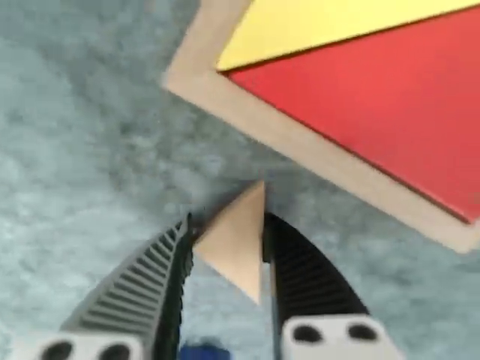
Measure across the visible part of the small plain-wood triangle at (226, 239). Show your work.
Real span ≈ 2.1 cm
Edge pixels: (197, 238), (261, 242)
Apparent span = √((261 − 197)² + (242 − 238)²) = 64 px
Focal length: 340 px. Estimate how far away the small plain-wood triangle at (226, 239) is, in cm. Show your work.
Distance = focal length × real span / apparent span = 340 × 2.1 / 64 = 11.2 cm
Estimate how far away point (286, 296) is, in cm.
8.7
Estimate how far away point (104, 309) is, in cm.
8.2
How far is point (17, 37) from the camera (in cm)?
8.5
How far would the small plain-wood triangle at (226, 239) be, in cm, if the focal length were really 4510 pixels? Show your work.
Distance = focal length × real span / apparent span = 4510 × 2.1 / 64 = 148.0 cm
